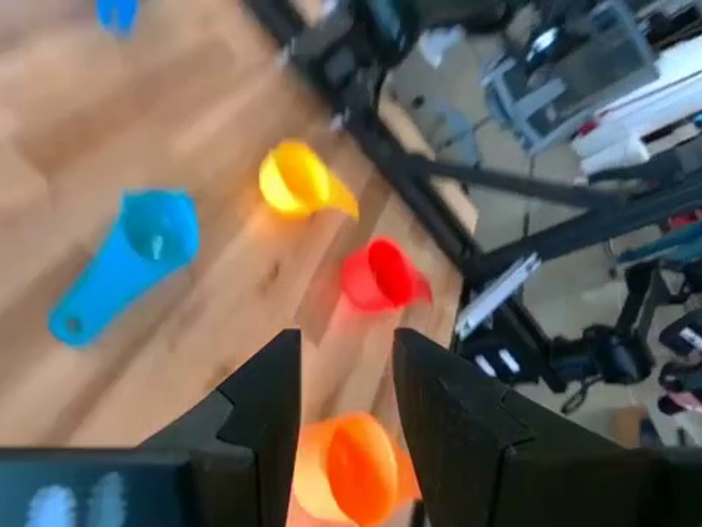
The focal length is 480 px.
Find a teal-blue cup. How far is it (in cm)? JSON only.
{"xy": [122, 265], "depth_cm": 33.3}
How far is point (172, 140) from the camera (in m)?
0.439
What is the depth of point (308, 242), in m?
0.519
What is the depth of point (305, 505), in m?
0.393
